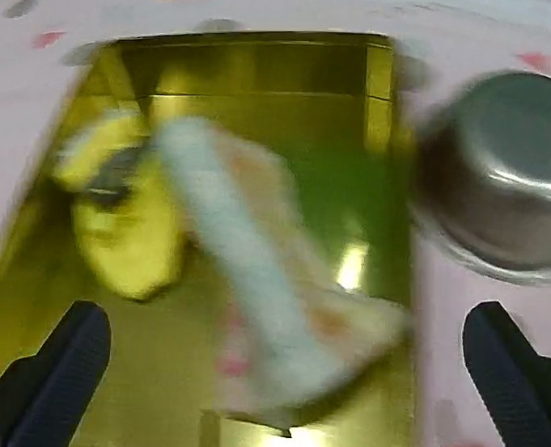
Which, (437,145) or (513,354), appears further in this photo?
(437,145)

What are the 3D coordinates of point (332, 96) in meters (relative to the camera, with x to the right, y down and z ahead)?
(0.035, -0.077, 0.294)

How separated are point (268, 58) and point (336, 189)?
8.7cm

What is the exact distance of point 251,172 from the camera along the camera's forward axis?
0.202m

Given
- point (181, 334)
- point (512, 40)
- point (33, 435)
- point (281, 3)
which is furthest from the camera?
point (281, 3)

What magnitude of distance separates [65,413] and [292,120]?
0.756ft

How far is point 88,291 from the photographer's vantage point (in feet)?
0.779

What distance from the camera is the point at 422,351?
0.688ft

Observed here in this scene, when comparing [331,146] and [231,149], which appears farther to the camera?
[331,146]

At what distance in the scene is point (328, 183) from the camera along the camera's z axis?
0.262 m

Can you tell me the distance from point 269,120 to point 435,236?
11.9 cm

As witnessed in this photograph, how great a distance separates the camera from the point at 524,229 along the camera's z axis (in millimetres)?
213

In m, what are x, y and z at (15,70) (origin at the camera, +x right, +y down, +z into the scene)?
(-0.210, -0.118, 0.347)

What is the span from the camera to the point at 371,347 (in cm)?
17.4

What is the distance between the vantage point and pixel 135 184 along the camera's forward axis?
23.9 cm

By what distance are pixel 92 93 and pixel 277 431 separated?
0.205 metres

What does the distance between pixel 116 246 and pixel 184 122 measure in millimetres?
73

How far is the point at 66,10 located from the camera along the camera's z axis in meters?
0.390

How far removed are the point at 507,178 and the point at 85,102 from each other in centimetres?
22.4

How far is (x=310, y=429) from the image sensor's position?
19.5cm

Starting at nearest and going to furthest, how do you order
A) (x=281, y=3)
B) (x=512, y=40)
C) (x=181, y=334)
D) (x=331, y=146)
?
1. (x=181, y=334)
2. (x=331, y=146)
3. (x=512, y=40)
4. (x=281, y=3)

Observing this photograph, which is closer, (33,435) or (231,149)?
(33,435)

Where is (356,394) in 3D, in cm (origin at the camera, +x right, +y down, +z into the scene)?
(3.4, 7.3, 20.2)
